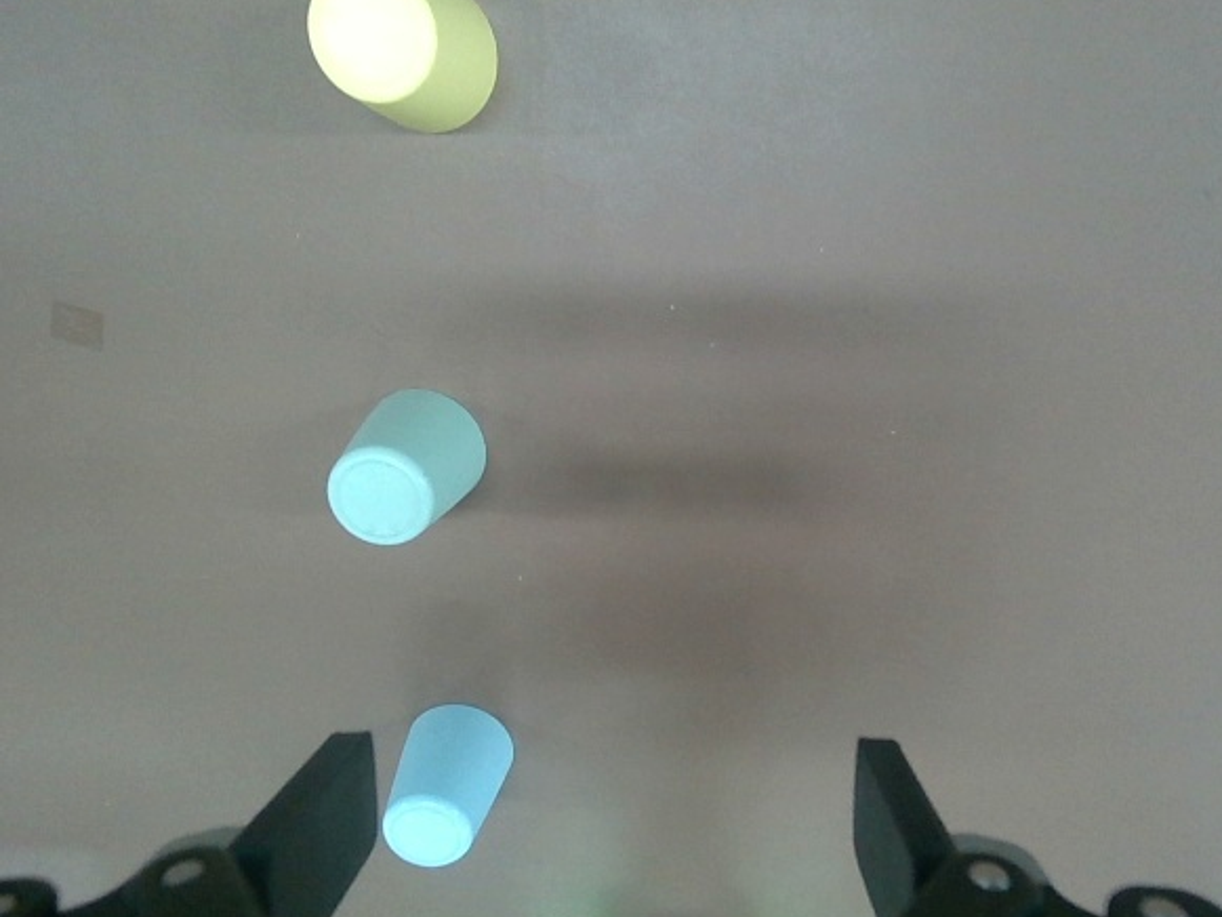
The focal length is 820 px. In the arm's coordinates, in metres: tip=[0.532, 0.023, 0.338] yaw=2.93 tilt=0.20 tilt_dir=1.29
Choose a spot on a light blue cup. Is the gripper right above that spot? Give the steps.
Light blue cup: at (413, 461)
Spot straight below the gripper: (662, 381)
Gap right in the image ~ -0.125 m
Gap up in the image ~ -0.022 m
Image right, in the arm's axes = (cos(yaw), sin(yaw)) = (cos(2.93), sin(2.93)) = (-0.978, 0.210)
Image up, in the arm's axes = (-sin(yaw), cos(yaw)) = (-0.210, -0.978)
Move = gap right * image right + gap up * image up = -0.125 * (-0.978, 0.210) + (-0.022) * (-0.210, -0.978) = (0.127, -0.005) m
Target = tip + move = (0.532, 0.023) + (0.127, -0.005) = (0.659, 0.018) m
Length of the move = sqrt(0.127**2 + (-0.005)**2) = 0.127 m
Lined up (within 0.02 m)? 0.127 >= 0.02, so no
